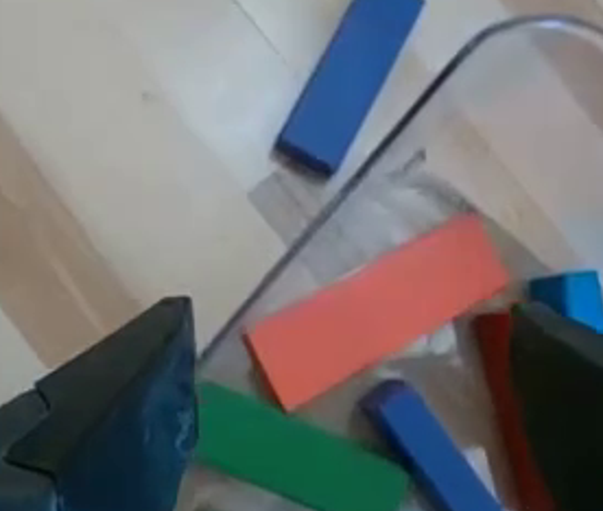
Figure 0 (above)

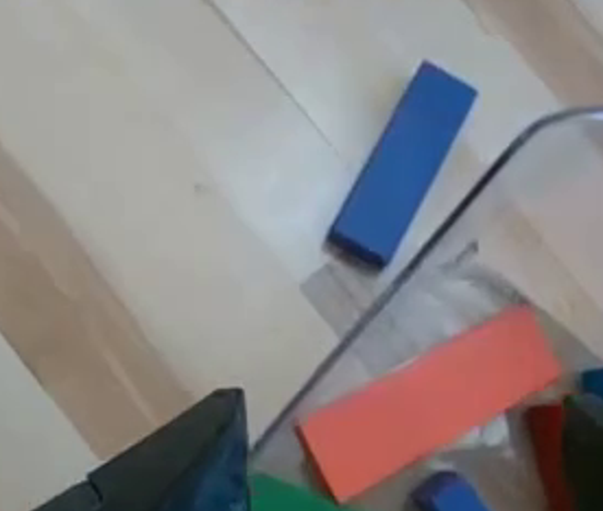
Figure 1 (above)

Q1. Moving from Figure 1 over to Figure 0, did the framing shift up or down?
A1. down

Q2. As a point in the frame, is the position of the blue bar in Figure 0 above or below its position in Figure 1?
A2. above

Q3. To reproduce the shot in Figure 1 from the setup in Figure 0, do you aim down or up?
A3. up

